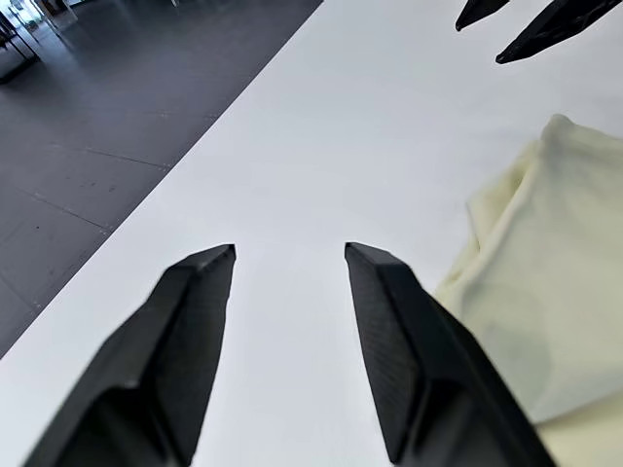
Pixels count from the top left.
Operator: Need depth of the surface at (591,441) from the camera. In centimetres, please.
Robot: 13.6
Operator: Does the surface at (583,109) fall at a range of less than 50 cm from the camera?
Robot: Yep.
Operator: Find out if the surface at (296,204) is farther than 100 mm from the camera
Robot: Yep.
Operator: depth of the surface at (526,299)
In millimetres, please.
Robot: 183
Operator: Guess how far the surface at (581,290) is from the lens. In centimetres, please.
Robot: 17.6
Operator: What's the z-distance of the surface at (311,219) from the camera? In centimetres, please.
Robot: 27.8
